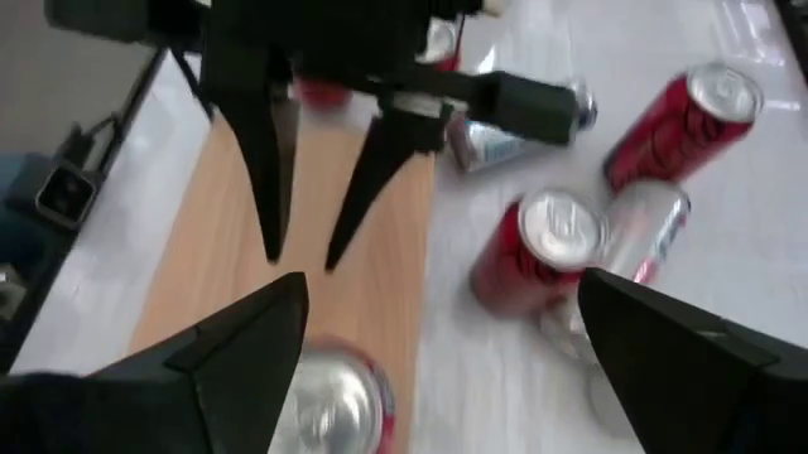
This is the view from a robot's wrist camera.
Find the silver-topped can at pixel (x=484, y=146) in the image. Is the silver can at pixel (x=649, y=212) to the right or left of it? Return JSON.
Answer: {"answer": "right"}
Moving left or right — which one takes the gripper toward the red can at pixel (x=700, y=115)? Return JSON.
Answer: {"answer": "right"}
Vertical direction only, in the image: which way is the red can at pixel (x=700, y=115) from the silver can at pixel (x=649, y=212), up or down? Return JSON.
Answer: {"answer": "up"}
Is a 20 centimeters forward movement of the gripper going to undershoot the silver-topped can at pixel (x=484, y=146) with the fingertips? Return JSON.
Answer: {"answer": true}
